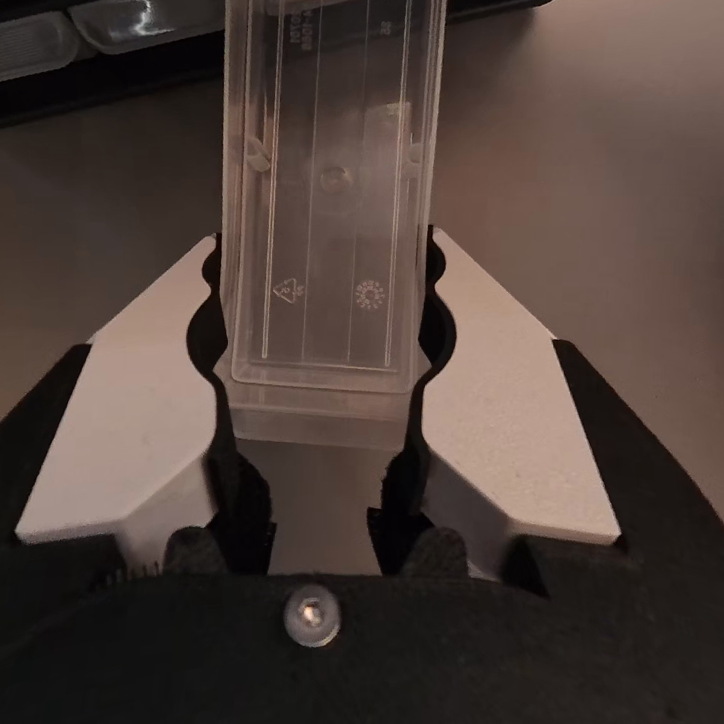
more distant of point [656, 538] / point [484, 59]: Point [484, 59]
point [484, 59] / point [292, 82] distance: 11.8 cm
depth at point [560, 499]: 7.1 cm
